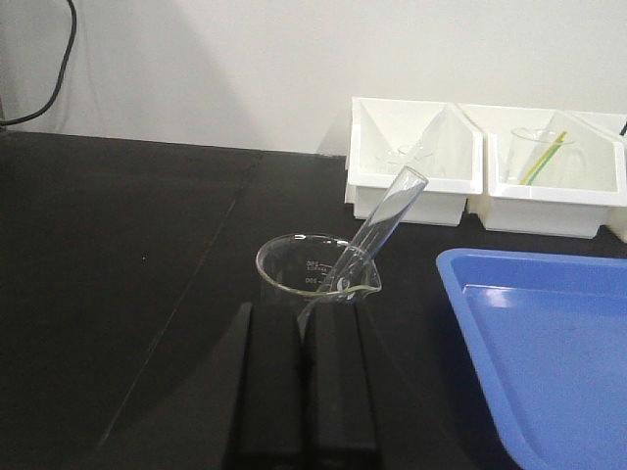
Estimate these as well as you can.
Q: Let me know the depth of the tabletop at <118, 294>. Report lengths in inches. Number only.
A: 16.9
Q: So how far away from us is the point at <501, 129> in this picture in inches? Number only.
A: 28.5
Q: Pick the farther one: the blue tray at <549, 343> or the test tube at <390, 213>.
A: blue tray
Q: What's the range from the camera to the point at <417, 75> in inches? Number only.
A: 30.3
Q: Work out how far the point at <609, 388> is from the camera's viewpoint. Report lengths in inches. Number only.
A: 13.5
Q: Which is closer to the camera if you compare the point at <142, 295> and the point at <42, 35>?
A: point at <142, 295>
